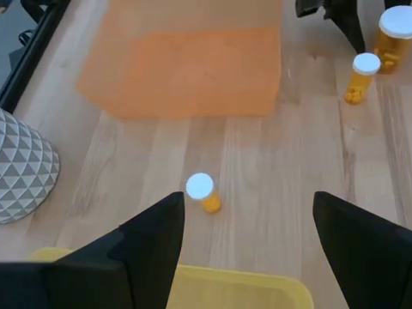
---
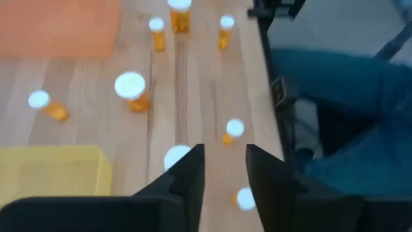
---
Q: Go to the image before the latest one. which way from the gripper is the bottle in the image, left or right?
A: right
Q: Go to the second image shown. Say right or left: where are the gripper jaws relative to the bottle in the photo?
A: right
